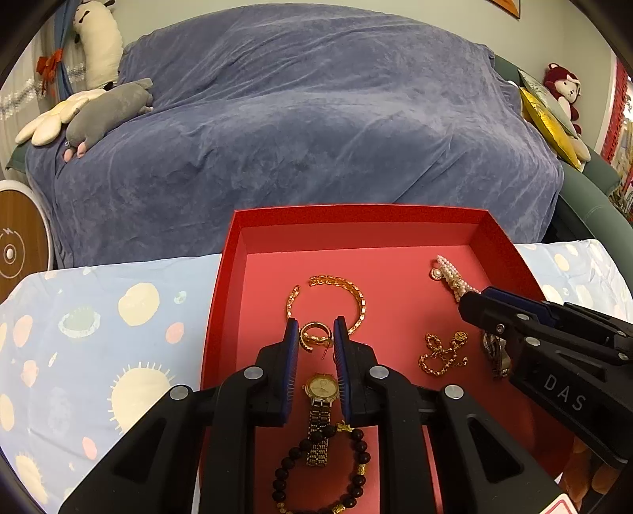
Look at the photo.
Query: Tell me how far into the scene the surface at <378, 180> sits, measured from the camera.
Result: 613 mm
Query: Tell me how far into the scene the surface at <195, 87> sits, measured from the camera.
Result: 711 mm
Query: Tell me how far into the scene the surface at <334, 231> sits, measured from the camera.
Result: 207 mm
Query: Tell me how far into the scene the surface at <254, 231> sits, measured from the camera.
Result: 199 mm
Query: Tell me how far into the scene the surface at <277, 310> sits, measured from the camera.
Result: 181 mm
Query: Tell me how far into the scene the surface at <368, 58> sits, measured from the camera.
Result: 702 mm
